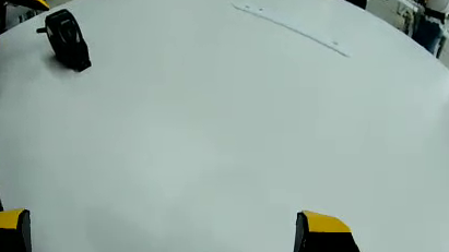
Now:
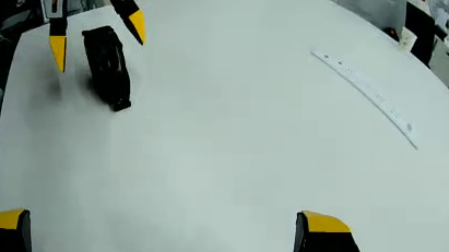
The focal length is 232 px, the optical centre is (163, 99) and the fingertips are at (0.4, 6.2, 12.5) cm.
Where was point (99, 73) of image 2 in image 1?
[61, 46]
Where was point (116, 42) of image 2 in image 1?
[71, 18]
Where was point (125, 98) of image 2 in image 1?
[86, 60]
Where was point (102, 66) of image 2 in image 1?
[63, 36]
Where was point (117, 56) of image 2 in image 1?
[74, 26]
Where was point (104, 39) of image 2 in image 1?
[62, 17]
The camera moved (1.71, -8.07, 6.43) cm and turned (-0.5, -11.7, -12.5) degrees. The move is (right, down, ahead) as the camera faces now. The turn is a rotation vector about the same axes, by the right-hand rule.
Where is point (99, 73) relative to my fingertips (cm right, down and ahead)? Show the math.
In image 1: (61, 46)
Lens distortion: too large to triangulate
Depth by eye ~ 28.3 cm
Right of the camera ~ -8.0 cm
Down from the camera ~ -3.3 cm
From the fingertips = (right, down, depth) - fingertips = (-8.0, -3.3, 28.3) - (0.4, 6.2, 12.5) = (-8.4, -9.5, 15.8) cm
Between the fingers? no
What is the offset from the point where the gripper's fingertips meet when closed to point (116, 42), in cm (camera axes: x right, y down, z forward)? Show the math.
In image 1: (71, 18)
Lens distortion: too large to triangulate
Depth by eye ~ 28.5 cm
Right of the camera ~ -6.0 cm
Down from the camera ~ -7.4 cm
From the fingertips = (right, down, depth) - fingertips = (-6.0, -7.4, 28.5) - (0.4, 6.2, 12.5) = (-6.4, -13.6, 16.0) cm
Between the fingers? no
